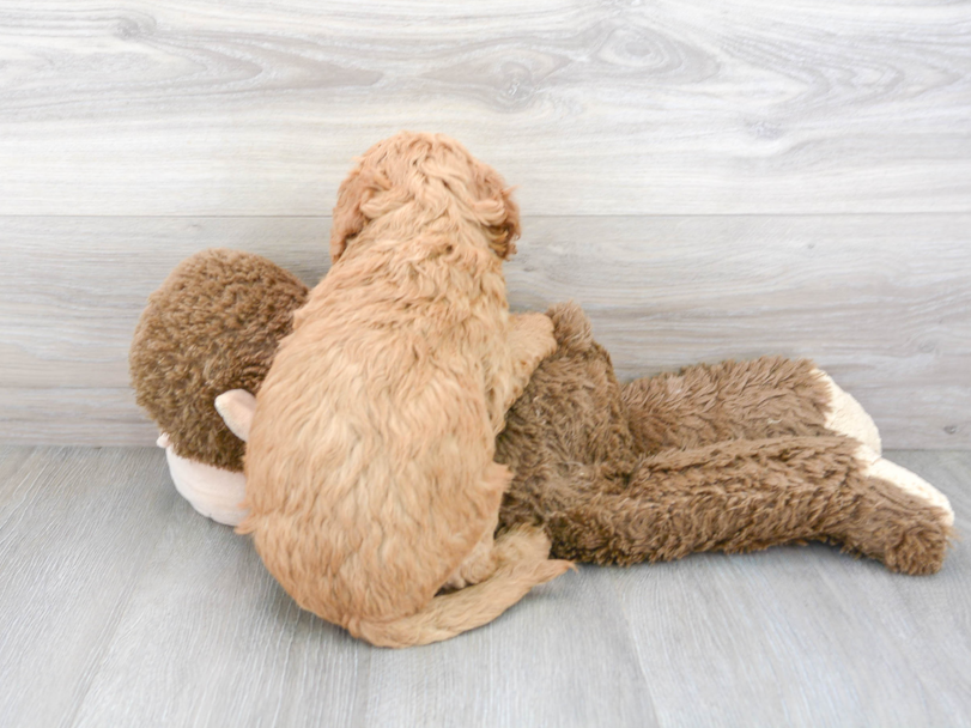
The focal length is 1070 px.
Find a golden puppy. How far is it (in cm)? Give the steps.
Pixel: (399, 406)
Edges: (377, 643), (428, 137)
Apparent span = √((428 − 377)² + (643 − 137)²) = 509 px
Actual span ≈ 29.8 cm
Depth = focal length × actual span / apparent span = 1070 × 29.8 / 509 = 62.6 cm
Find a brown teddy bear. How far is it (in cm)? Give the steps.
Pixel: (568, 435)
Edges: (131, 351), (951, 513)
Apparent span = √((951 − 131)² + (513 − 351)²) = 836 px
Actual span ≈ 56.1 cm
Depth = focal length × actual span / apparent span = 1070 × 56.1 / 836 = 71.8 cm
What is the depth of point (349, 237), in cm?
66.8
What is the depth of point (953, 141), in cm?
75.9
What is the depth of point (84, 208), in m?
0.795
